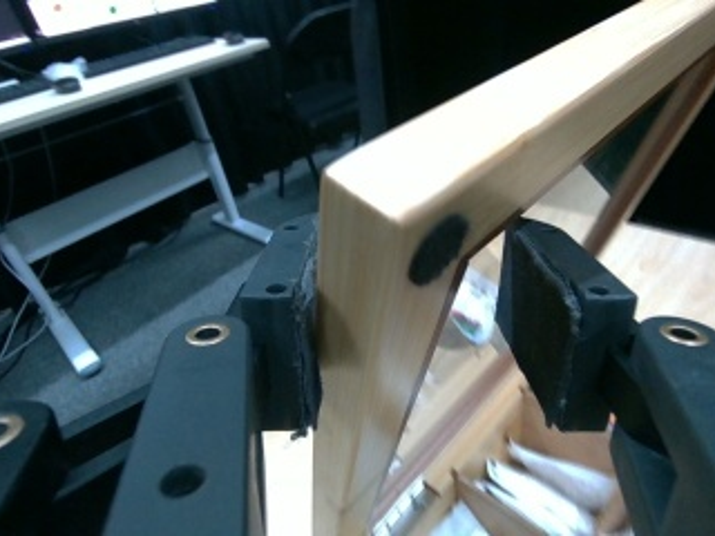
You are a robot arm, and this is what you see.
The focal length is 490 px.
**Check whether point x=5, y=231 lies at a greater depth than point x=568, y=398. Write 1 for yes and 0 for no.**
1

**Which of these is closer to the viewer: point x=186, y=213 or point x=81, y=378?**
Point x=81, y=378

**Let me know the depth of point x=284, y=479. A rough figure will do.**
Around 35 centimeters

**What's the depth of point x=65, y=398 in this frame? A rough figure will do.**
Around 143 centimeters

**How far does point x=687, y=228 lie from the point of view of this shot? A rough figure will do.**
Around 51 centimeters

**What is the true 3D distance from point x=186, y=213 to point x=284, y=479? A rough figure will do.**
Around 204 centimeters

**How long would a straight line from point x=65, y=398 to point x=81, y=378 be? A rough figure will do.**
Around 8 centimeters

